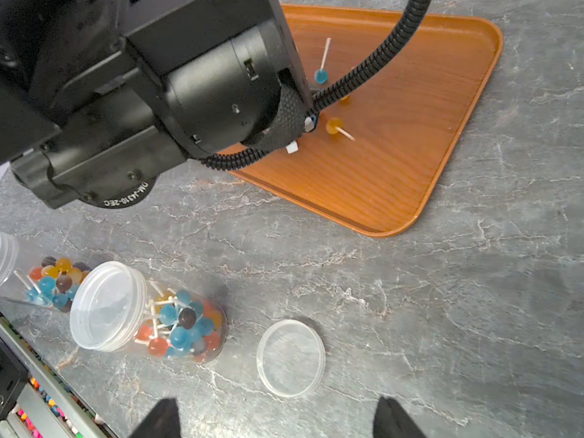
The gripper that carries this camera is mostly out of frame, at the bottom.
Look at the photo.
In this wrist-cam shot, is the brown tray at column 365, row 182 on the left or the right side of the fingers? Right
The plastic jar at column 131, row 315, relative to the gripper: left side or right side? Left
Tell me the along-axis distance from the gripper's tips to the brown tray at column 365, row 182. 236 millimeters
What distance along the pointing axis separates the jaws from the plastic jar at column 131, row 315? 113 millimeters
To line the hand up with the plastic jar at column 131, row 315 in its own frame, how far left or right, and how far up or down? 94 millimeters left; 62 millimeters down
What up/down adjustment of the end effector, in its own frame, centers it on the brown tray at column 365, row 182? 21 millimeters down
